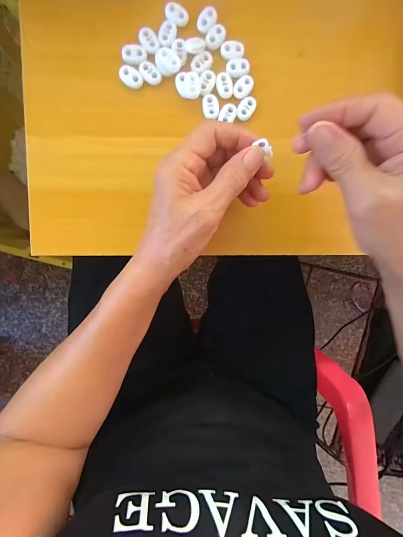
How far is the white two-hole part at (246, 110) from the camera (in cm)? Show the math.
Edge pixels: (253, 97), (238, 119)
Physical size ≈ 2.6 cm
Size in the image = sqrt((253 - 238)^2 + (119 - 97)^2) = 27 px
Focal length ≈ 260 px
Distance = focal length * physical size / size in the image = 260 * 2.6 / 27 = 25.0 cm
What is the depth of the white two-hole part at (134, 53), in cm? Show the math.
Edge pixels: (121, 55), (147, 55)
Physical size ≈ 2.4 cm
Size in the image = 147 - 121 = 26 px
Distance = focal length * physical size / size in the image = 260 * 2.4 / 26 = 24.0 cm
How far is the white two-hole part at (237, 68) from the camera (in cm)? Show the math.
Edge pixels: (225, 68), (249, 68)
Physical size ≈ 2.3 cm
Size in the image = 249 - 225 = 24 px
Distance = focal length * physical size / size in the image = 260 * 2.3 / 24 = 24.9 cm
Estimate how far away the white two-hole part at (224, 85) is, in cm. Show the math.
Edge pixels: (224, 71), (224, 99)
Physical size ≈ 2.6 cm
Size in the image = 99 - 71 = 28 px
Distance = focal length * physical size / size in the image = 260 * 2.6 / 28 = 24.1 cm
